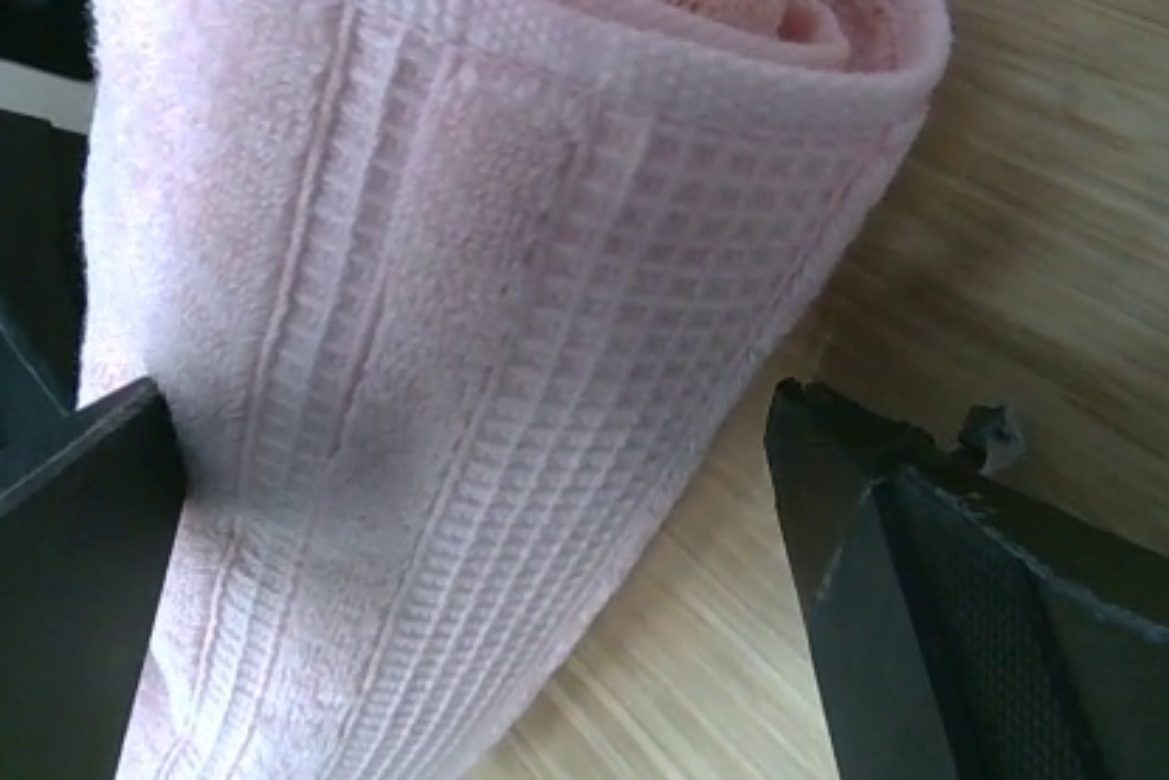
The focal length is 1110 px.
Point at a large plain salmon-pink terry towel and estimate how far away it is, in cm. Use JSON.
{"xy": [514, 71], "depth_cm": 9.3}
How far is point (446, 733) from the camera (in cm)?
16.5
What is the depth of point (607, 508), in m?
0.13
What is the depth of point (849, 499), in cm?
12.2
